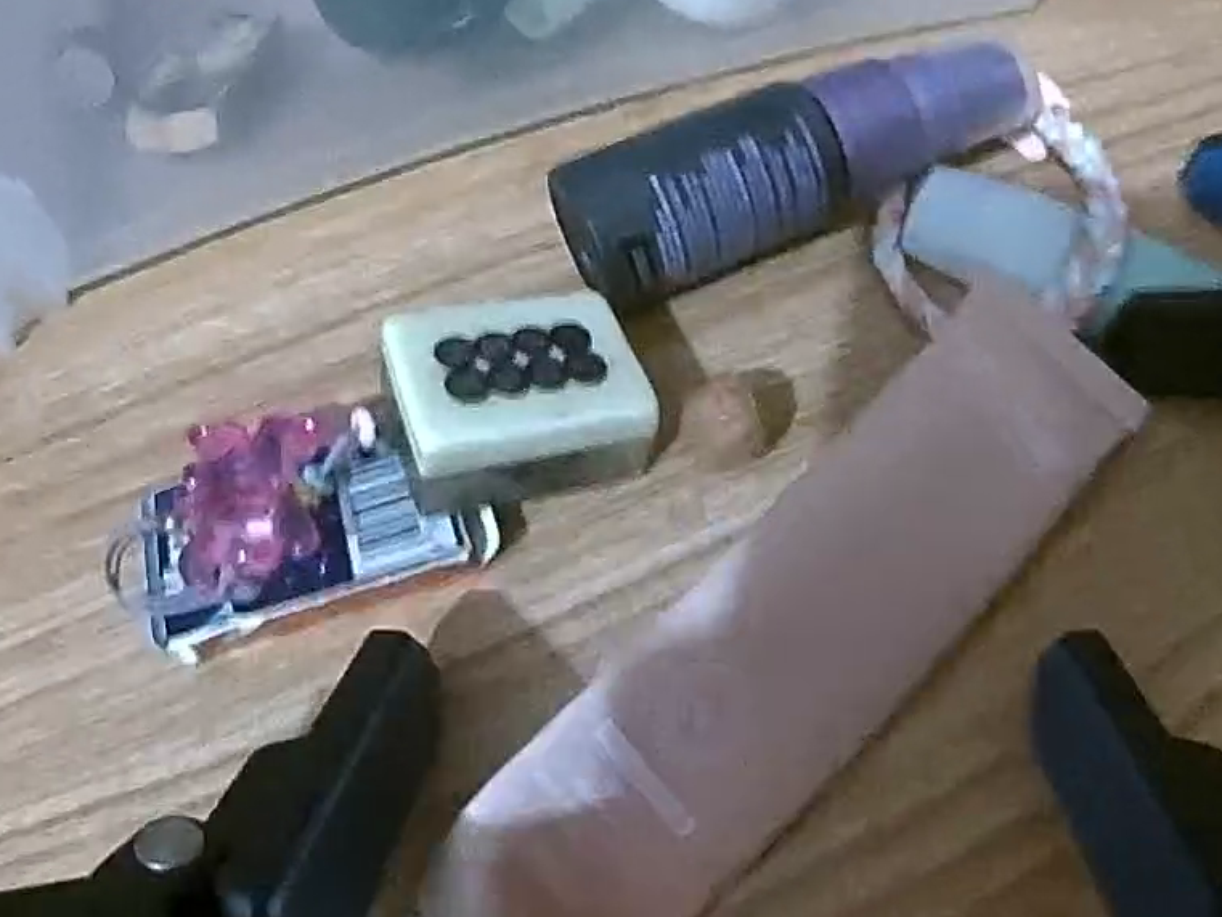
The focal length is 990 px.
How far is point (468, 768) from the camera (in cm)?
11.8
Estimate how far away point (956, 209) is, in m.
0.165
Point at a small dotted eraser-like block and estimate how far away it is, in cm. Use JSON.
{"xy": [516, 386], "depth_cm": 13.1}
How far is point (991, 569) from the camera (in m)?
0.128
